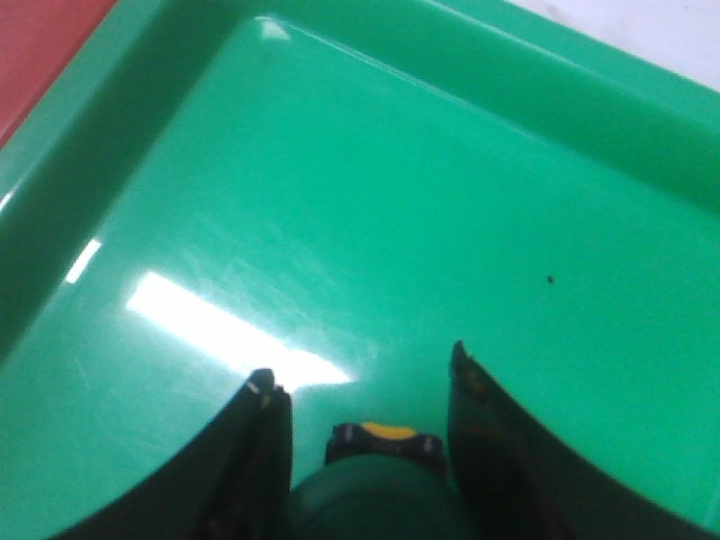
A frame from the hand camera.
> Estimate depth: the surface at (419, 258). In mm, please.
Approximately 193 mm.
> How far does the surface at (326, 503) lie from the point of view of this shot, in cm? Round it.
Roughly 10 cm from the viewpoint.
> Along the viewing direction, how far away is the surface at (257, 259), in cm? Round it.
Looks like 19 cm.
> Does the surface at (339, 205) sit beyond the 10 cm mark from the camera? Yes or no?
Yes.
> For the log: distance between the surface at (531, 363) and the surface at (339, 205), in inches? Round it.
Estimated: 3 in.
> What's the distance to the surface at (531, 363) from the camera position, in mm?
About 183 mm from the camera.
